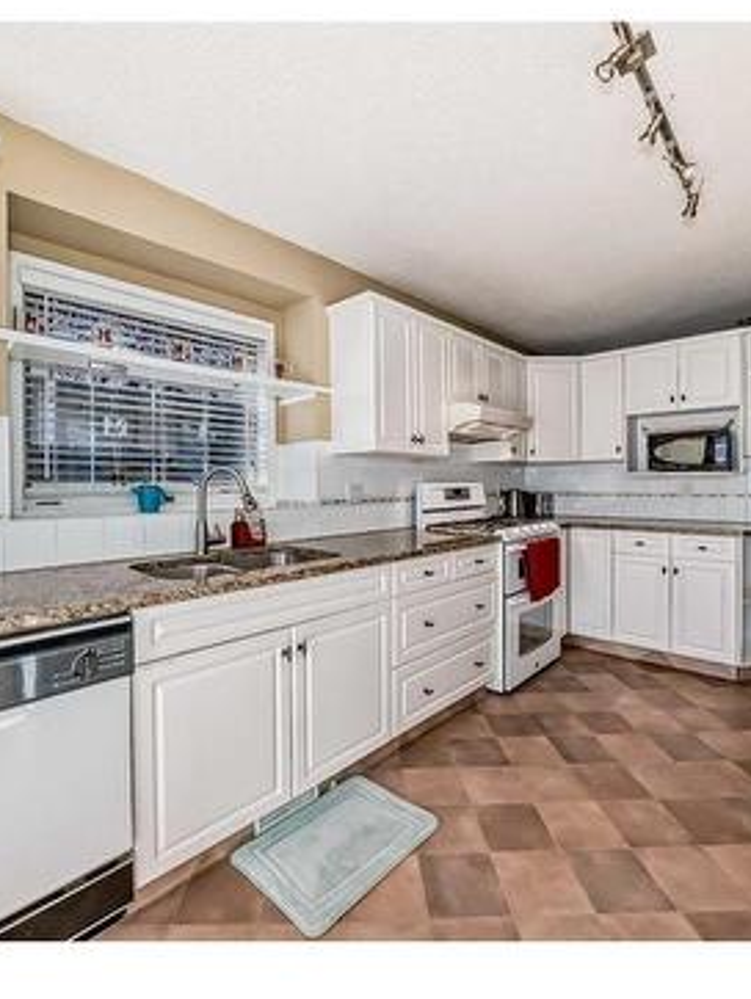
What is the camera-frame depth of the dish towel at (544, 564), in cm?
302.7
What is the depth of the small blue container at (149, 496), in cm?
209.4
